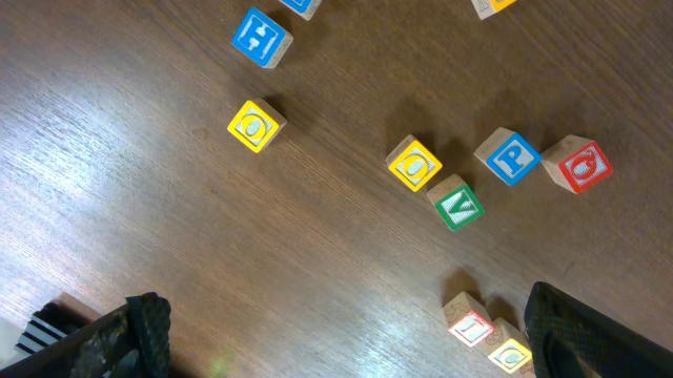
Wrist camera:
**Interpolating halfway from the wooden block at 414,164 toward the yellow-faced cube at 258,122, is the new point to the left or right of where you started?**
left

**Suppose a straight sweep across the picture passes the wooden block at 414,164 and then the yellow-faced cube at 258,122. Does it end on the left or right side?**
left

